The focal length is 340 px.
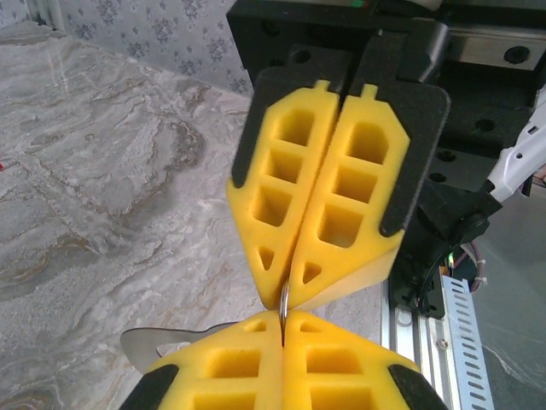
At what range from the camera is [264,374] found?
0.061 meters

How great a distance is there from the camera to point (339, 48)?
10.2cm

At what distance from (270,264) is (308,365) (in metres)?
0.032

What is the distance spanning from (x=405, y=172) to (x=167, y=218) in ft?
1.206

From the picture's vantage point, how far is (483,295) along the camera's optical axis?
0.452 m

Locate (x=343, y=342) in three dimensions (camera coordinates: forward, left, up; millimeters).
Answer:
(72, -14, -29)

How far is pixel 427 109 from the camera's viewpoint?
0.083 m

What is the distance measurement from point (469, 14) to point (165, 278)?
13.53 inches

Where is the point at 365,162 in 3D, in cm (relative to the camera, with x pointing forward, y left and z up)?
(8.7, -2.3, 1.1)

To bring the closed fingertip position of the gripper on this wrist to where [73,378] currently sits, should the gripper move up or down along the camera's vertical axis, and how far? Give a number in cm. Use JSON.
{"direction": "down", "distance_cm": 11.1}

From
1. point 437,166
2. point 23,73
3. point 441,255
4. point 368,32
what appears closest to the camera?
point 368,32

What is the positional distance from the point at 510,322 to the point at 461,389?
0.452 feet

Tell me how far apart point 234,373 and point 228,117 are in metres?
0.543

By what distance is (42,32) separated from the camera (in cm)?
61.6

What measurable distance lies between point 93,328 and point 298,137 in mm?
305

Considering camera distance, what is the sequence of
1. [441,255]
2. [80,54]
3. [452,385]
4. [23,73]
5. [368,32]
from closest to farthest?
[368,32]
[452,385]
[441,255]
[23,73]
[80,54]

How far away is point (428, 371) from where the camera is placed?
362mm

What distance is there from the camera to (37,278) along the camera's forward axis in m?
0.326

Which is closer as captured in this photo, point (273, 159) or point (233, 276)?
point (273, 159)

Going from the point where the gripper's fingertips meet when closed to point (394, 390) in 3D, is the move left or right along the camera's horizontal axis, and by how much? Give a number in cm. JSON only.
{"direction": "right", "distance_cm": 1.8}

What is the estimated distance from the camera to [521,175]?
0.345 metres

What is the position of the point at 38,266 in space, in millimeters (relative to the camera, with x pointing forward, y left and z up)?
(333, 240, -62)

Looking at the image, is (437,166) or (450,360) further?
(450,360)

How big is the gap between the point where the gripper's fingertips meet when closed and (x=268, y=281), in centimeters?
1.5

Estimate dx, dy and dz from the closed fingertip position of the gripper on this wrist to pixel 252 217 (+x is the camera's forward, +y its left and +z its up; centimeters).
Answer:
(0.2, 0.8, 3.2)

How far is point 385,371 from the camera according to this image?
0.199 feet

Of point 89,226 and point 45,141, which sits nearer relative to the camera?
point 89,226
